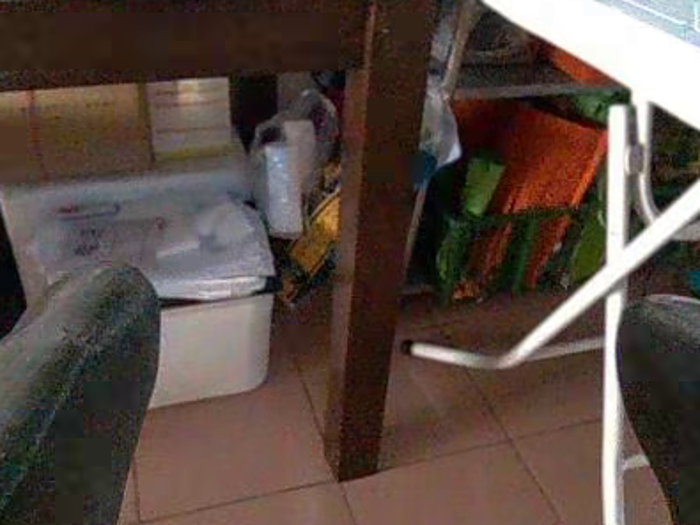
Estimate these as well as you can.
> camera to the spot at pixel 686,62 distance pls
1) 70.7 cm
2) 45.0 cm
2) 45.0 cm
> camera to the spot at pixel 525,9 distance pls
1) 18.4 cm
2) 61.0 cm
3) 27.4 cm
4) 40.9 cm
2) 61.0 cm
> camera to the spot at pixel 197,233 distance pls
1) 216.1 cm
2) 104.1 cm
2) 104.1 cm
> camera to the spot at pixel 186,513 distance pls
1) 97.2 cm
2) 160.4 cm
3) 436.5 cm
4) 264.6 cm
1) 97.2 cm
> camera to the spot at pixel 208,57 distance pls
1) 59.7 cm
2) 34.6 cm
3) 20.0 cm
1) 59.7 cm
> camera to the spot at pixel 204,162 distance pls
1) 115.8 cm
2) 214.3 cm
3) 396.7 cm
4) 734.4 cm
1) 115.8 cm
